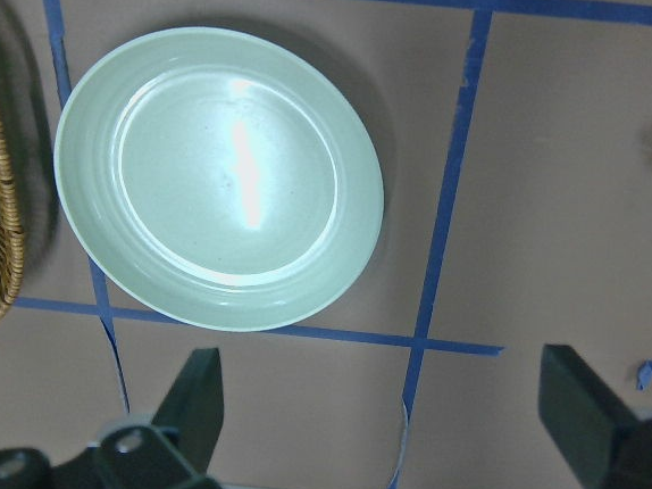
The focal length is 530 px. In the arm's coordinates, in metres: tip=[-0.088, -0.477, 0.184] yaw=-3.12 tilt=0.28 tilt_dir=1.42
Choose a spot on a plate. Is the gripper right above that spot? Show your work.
Plate: at (220, 185)
Spot straight below the gripper: (381, 166)
Error right in the picture ≈ -0.100 m
Error up in the picture ≈ -0.021 m
Picture right, in the arm's axes = (cos(yaw), sin(yaw)) = (cos(-3.12), sin(-3.12)) = (-1.000, -0.022)
Picture up, in the arm's axes = (-sin(yaw), cos(yaw)) = (0.022, -1.000)
Move = error right × picture right + error up × picture up = -0.100 × (-1.000, -0.022) + (-0.021) × (0.022, -1.000) = (0.100, 0.023) m
Goal = tip + move = (-0.088, -0.477) + (0.100, 0.023) = (0.012, -0.454) m
Distance to move = √(0.100² + 0.023²) = 0.103 m
Lined up (within 0.02 m)? 0.103 ≥ 0.02, so no
